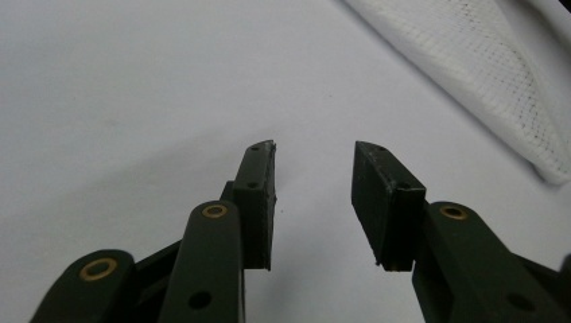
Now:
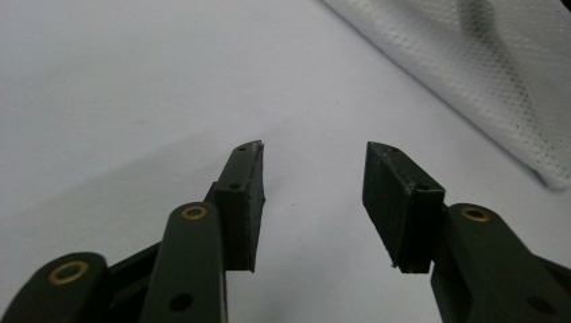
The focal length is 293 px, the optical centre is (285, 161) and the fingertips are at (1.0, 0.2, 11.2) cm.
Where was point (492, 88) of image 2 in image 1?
[499, 75]
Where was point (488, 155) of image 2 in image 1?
[486, 149]
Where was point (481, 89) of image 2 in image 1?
[484, 77]
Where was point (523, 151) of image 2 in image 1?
[523, 143]
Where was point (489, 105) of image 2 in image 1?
[492, 95]
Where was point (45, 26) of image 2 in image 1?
out of view
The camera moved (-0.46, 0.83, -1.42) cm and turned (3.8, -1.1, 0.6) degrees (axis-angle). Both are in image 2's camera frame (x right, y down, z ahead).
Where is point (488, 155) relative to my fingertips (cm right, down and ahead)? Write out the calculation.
Same point in image 1: (486, 149)
Lens distortion: small
With the camera's turn undone = (486, 149) rotated by (-3.8, 1.1, -0.6) degrees = (494, 166)
Disparity in y = 166 - 155 = 11 px
Pixels from centre = 166 - 161 = 5 px
Depth = (focal length * move down - pixels from centre * move ahead) / disparity = (293 * 0.83 - 5 * (-1.42)) / 11 = (243.19 - (-7.1)) / 11 = 250.29 / 11 = 22.8 cm
Right of the camera = (x - centre x) * depth / focal length = (488 - 285) * 22.8 / 293 = 15.8 cm
Down from the camera = (y - centre y) * depth / focal length = (155 - 161) * 22.8 / 293 = -0.5 cm
From the fingertips = (right, down, depth) - fingertips = (15.8, -0.5, 22.8) - (1.0, 0.2, 11.2) = (14.8, -0.7, 11.6) cm
Between the fingers? no
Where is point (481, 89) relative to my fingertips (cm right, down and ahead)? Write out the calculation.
Same point in image 1: (484, 77)
Lens distortion: small
With the camera's turn undone = (484, 77) rotated by (-3.8, 1.1, -0.6) degrees = (488, 95)
Disparity in x = 488 - 481 = 7 px, too small to triangulate
Depth by eye: about 23.9 cm
Right of the camera: about 16.1 cm
Down from the camera: about -6.0 cm
From the fingertips = (right, down, depth) - fingertips = (16.1, -6.0, 23.9) - (1.0, 0.2, 11.2) = (15.1, -6.2, 12.7) cm
Between the fingers? no
